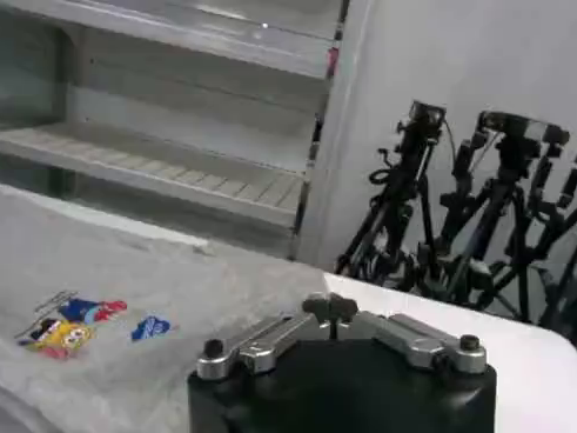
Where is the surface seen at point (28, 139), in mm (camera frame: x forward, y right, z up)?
(1169, -738, 219)

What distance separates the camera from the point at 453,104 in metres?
1.346

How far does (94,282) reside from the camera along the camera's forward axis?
467 millimetres

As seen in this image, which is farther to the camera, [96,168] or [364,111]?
[364,111]

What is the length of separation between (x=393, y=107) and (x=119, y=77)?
95.1 cm

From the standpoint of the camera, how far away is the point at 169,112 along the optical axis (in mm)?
1372

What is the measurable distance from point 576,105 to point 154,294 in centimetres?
150.6

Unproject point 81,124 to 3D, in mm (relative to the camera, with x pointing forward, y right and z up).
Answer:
(1418, -719, 321)

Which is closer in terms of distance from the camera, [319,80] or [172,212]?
[319,80]

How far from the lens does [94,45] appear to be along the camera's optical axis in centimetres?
135.6

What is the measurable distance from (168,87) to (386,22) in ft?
2.516

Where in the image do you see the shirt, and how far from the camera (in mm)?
[33, 271], 469 mm

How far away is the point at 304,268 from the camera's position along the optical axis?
1.946ft

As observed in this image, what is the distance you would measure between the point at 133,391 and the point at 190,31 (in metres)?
0.805

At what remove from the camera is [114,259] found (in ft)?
1.721

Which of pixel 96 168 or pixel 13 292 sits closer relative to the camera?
pixel 13 292

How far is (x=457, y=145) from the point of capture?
137.5cm

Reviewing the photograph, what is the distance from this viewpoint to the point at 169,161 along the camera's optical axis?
47.75 inches
